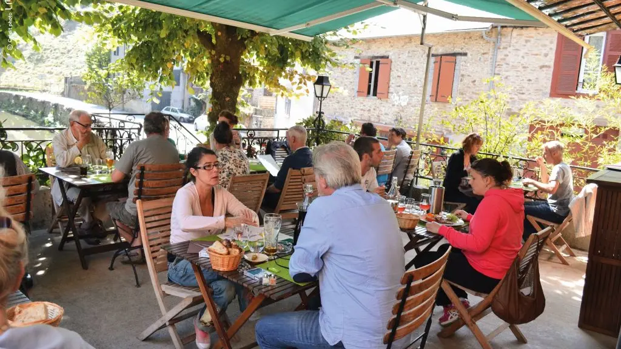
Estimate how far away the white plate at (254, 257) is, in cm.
281.8
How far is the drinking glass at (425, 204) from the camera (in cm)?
429.3
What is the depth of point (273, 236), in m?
2.908
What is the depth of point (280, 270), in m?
2.732
